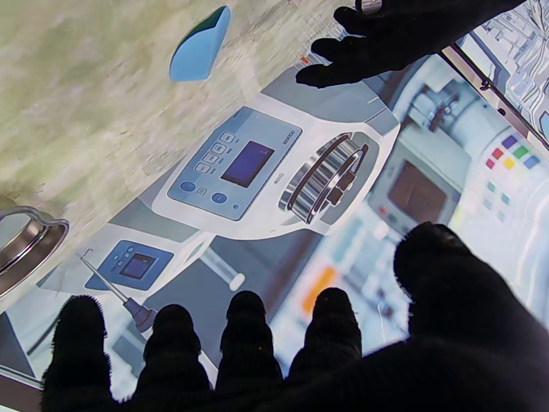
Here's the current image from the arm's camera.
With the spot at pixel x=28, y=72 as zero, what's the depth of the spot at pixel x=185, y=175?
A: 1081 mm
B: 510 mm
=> B
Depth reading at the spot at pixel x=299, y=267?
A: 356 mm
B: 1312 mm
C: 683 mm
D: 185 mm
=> C
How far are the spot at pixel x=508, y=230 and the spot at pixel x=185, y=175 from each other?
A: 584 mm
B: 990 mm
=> B
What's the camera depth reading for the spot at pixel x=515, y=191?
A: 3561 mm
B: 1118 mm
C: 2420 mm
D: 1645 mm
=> B
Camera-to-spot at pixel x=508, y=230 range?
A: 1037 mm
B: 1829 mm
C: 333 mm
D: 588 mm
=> A
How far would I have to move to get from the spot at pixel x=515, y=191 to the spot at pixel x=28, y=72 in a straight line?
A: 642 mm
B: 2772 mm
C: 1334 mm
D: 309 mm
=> C
